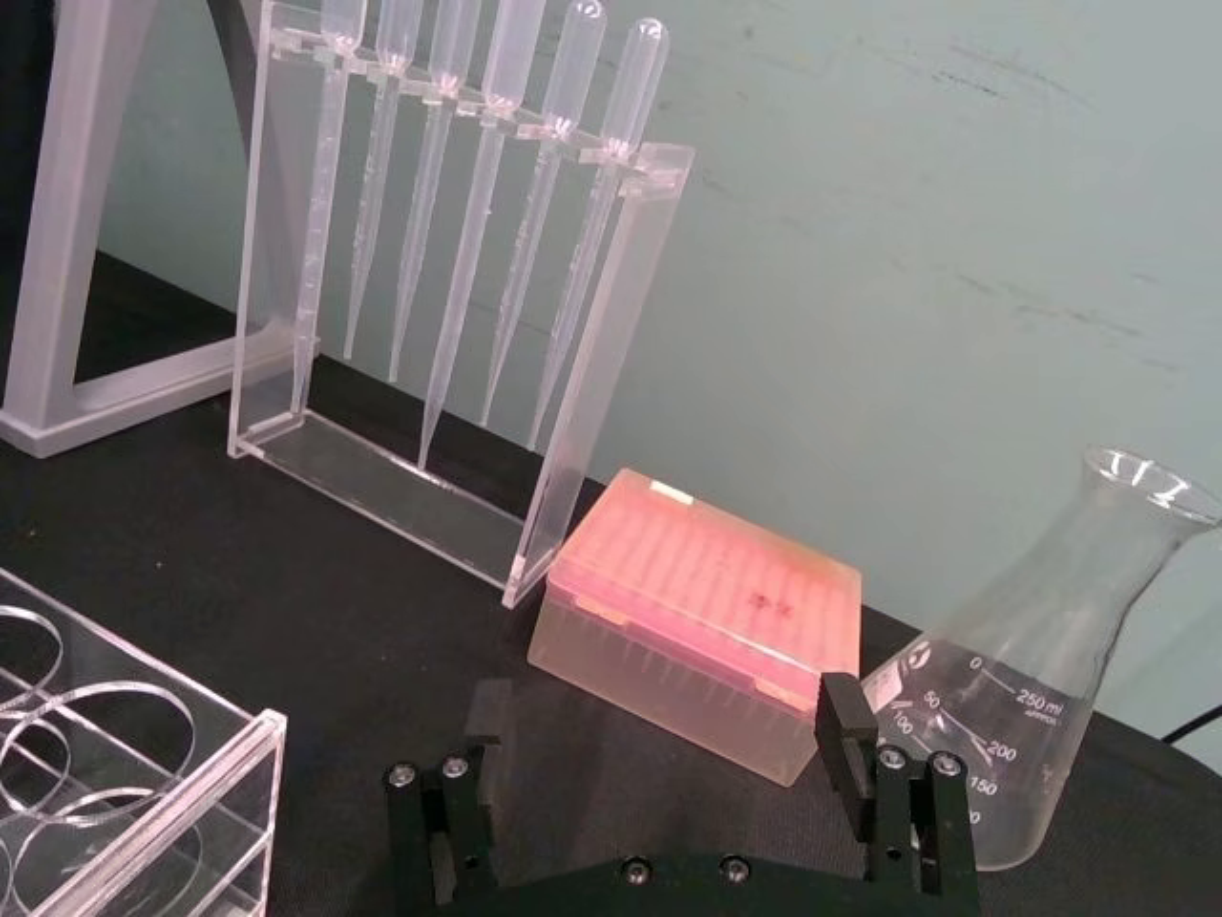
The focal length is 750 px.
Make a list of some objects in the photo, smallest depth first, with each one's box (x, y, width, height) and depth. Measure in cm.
- clear plastic transfer pipette: [529, 19, 139, 430]; 23.6 cm
- clear plastic transfer pipette: [481, 0, 126, 424]; 24.0 cm
- clear plastic transfer pipette: [418, 0, 128, 468]; 24.5 cm
- glass erlenmeyer flask: [865, 449, 357, 420]; 25.6 cm
- clear plastic transfer pipette: [388, 0, 91, 382]; 25.8 cm
- pink pipette tip box: [529, 470, 332, 315]; 26.4 cm
- clear plastic transfer pipette: [344, 0, 78, 359]; 26.7 cm
- clear acrylic tube rack: [229, 0, 464, 606]; 27.7 cm
- clear acrylic pipette stand: [229, 4, 464, 604]; 35.2 cm

